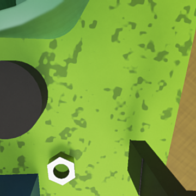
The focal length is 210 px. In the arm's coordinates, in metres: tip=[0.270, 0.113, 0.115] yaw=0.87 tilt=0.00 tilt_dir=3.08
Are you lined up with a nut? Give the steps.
Nut: pixel (60, 174)
Going straight down, the gripper lands at: (62, 143)
Offset right in the image ~ -0.001 m
Offset up in the image ~ -0.023 m
Image right, in the arm's axes = (cos(yaw), sin(yaw)) = (cos(0.87), sin(0.87)) = (0.645, 0.764)
Image up, in the arm's axes = (-sin(yaw), cos(yaw)) = (-0.764, 0.645)
Move = offset right * image right + offset up * image up = -0.001 * (0.645, 0.764) + (-0.023) * (-0.764, 0.645) = (0.017, -0.016) m
Goal = tip + move = (0.270, 0.113) + (0.017, -0.016) = (0.287, 0.097) m
Distance to move = sqrt(0.017**2 + (-0.016)**2) = 0.023 m
Lined up (within 0.02 m)? 0.023 >= 0.02, so no
